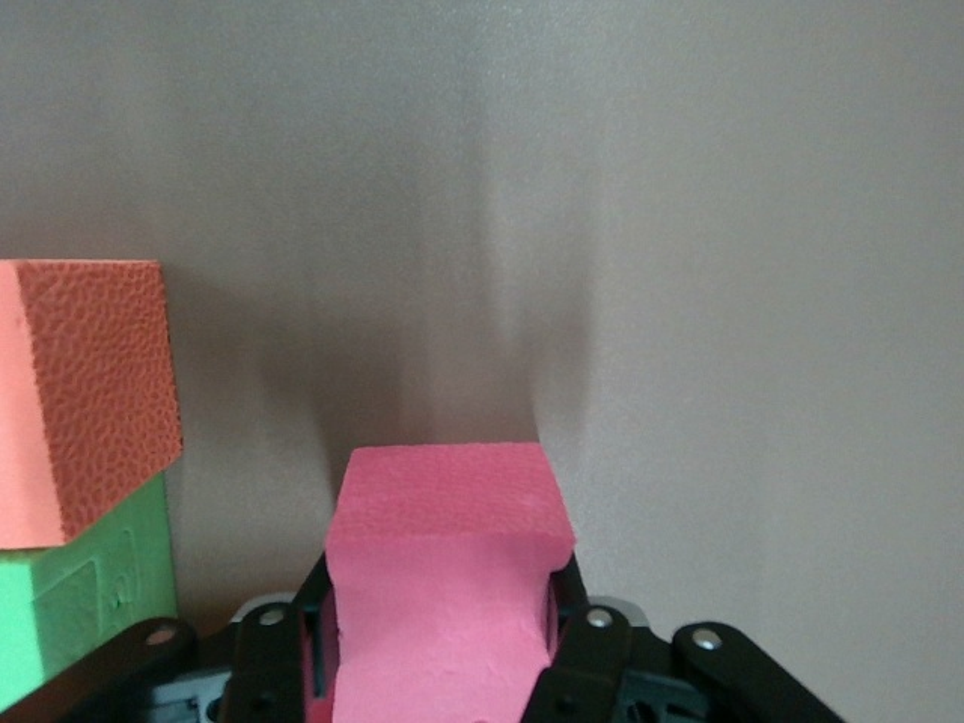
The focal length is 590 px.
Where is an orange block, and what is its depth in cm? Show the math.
Pixel: (88, 398)
Edge pixels: (91, 261), (91, 523)
Apparent size = 523 - 261 = 262 px
Actual size ~ 6.0 cm
Depth = focal length * actual size / apparent size = 590 * 6.0 / 262 = 13.5 cm
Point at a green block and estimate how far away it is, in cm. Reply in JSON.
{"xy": [71, 595], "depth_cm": 13.7}
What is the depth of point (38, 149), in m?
0.160
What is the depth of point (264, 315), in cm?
17.3
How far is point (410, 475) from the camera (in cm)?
15.4
